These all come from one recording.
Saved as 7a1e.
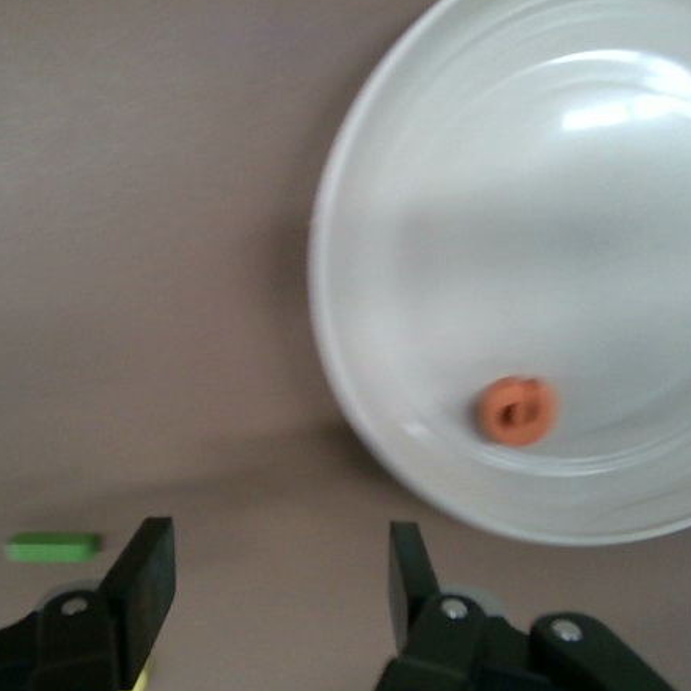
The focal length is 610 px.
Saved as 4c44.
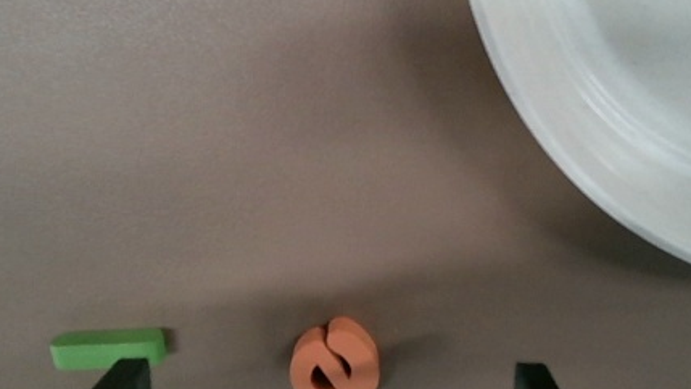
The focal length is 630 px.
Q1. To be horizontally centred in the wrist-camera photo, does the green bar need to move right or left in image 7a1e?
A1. right

